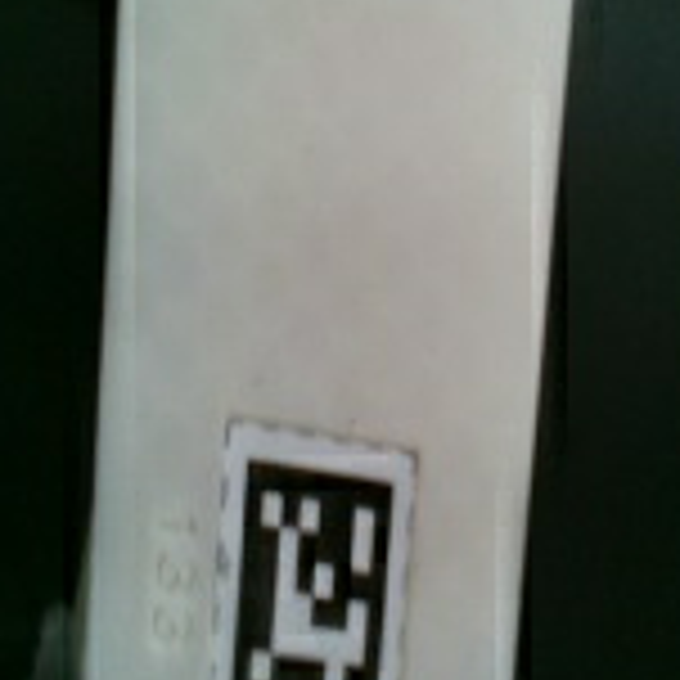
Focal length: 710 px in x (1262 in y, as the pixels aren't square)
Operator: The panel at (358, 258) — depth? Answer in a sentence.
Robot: It's 3.6 in away.
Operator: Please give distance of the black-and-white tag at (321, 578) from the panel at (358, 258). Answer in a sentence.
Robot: They're about 1.0 in apart.
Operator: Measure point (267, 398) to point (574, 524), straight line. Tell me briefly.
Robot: roughly 9.5 in
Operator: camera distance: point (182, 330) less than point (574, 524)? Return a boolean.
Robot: true
